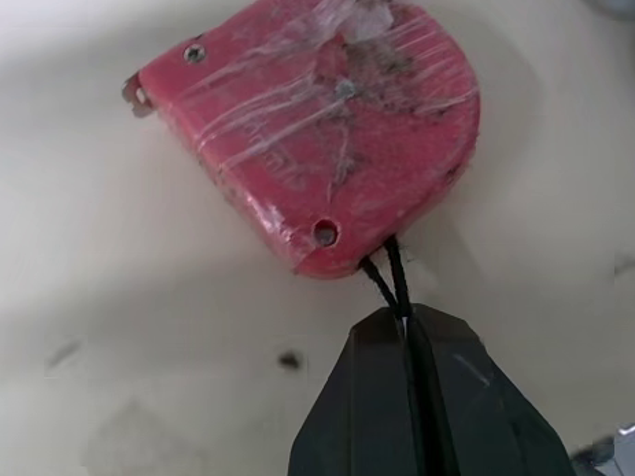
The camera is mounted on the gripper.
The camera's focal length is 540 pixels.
Operator: Compute the depth of pixel (x=294, y=314) in camera coordinates.
Robot: Pixel (x=294, y=314) sits about 114mm away.
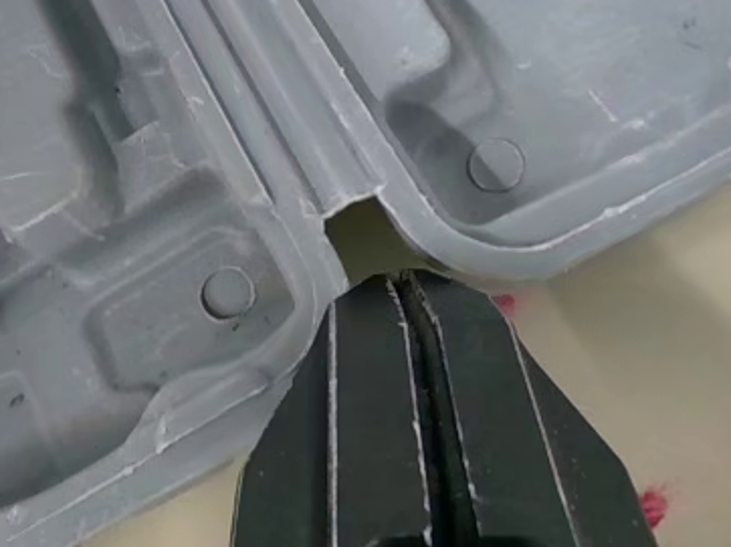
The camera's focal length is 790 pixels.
Operator: Compute the depth of pixel (x=511, y=358) in camera coordinates.
Robot: Pixel (x=511, y=358) sits about 73mm away.
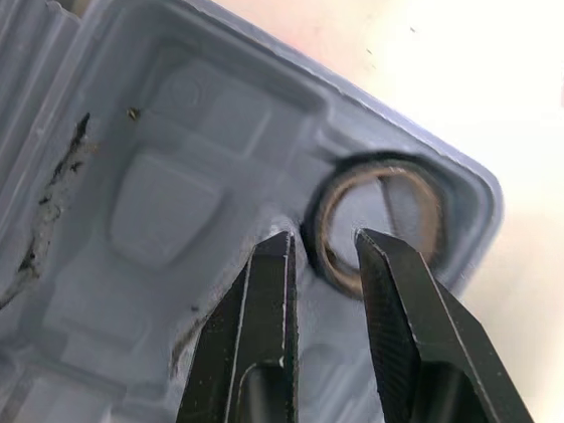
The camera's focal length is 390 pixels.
Operator: Compute the depth of the tape roll near (x=380, y=171) in camera coordinates.
Robot: The tape roll near (x=380, y=171) sits about 110mm away.
